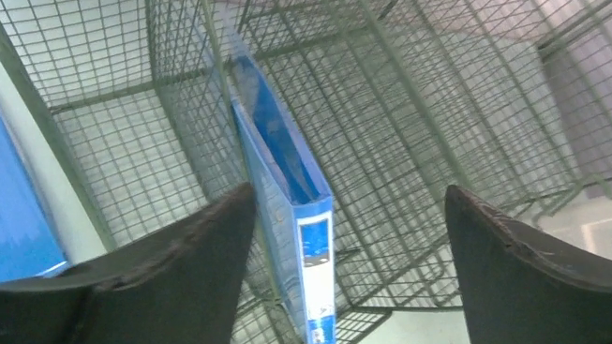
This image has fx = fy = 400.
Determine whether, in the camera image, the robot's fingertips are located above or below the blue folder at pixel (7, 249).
The robot's fingertips appear above the blue folder at pixel (7, 249) in the camera image.
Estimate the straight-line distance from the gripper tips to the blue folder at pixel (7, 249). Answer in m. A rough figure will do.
Right now, the blue folder at pixel (7, 249) is 0.32 m from the gripper tips.
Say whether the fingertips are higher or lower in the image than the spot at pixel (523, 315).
The fingertips are higher in the image.
